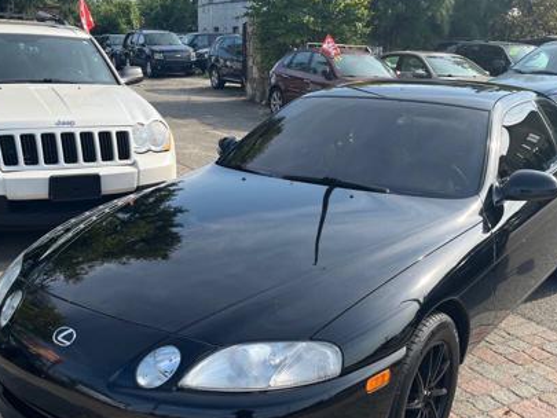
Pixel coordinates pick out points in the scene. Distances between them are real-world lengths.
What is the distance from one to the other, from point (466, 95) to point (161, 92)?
17.1 metres

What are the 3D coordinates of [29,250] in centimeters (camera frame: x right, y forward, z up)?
(-118, 313, -20)

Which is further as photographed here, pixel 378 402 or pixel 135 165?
pixel 135 165

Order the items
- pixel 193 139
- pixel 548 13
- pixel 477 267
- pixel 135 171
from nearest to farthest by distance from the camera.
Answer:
1. pixel 477 267
2. pixel 135 171
3. pixel 193 139
4. pixel 548 13

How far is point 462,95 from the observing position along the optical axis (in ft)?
12.9

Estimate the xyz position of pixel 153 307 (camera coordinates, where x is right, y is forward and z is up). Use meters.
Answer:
(-0.46, 2.40, -0.36)

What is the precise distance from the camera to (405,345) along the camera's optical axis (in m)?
2.45

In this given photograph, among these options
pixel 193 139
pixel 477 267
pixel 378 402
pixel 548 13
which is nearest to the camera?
pixel 378 402

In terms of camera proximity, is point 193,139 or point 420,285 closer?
point 420,285

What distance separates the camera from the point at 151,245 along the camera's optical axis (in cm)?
291

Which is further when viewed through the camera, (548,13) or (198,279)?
(548,13)

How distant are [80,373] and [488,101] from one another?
108 inches

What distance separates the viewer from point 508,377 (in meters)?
3.71

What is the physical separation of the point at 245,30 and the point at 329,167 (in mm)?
16445

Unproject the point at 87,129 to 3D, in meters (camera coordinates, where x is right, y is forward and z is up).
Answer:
(-1.47, 5.13, 0.60)

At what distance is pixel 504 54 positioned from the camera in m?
15.2

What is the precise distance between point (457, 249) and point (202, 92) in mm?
18287

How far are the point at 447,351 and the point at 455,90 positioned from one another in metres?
1.86

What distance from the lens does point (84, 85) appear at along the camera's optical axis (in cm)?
619

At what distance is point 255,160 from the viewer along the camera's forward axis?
12.9 ft

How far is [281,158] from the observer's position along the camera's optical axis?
3.86 meters

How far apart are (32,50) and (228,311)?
500 centimetres

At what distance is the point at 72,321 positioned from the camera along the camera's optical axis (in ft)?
7.92
